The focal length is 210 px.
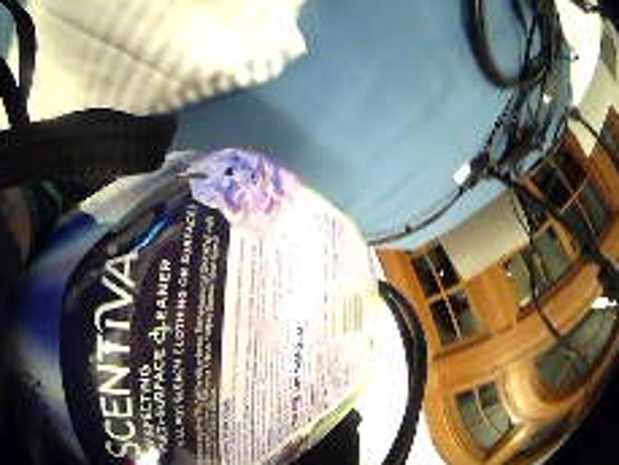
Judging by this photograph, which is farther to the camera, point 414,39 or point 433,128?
point 433,128

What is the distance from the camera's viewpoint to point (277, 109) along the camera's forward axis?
11.5cm

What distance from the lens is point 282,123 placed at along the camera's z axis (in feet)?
0.408

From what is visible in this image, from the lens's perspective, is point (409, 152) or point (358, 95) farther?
point (409, 152)

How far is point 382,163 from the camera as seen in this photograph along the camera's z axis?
0.587ft

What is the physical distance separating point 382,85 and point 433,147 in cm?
9.5

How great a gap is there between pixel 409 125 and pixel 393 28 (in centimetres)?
7.9

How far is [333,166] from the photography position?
0.168 meters

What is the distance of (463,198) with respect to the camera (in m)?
0.306

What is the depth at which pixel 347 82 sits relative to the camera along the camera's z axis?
11.0 centimetres

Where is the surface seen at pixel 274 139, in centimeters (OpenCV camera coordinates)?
(-2.4, -6.4, 13.4)

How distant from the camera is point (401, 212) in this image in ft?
0.875

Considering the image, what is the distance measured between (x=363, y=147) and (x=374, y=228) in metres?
0.149

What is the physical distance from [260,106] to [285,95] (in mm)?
17

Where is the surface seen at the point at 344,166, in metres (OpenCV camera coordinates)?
(0.031, -0.056, 0.172)

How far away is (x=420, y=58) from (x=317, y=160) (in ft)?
0.356

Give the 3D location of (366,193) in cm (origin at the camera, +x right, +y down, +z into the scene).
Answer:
(5.9, -3.9, 21.1)

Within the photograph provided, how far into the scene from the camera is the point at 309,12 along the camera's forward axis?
7.1 centimetres

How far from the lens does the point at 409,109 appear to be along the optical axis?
13.5 centimetres

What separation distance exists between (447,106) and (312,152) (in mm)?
123
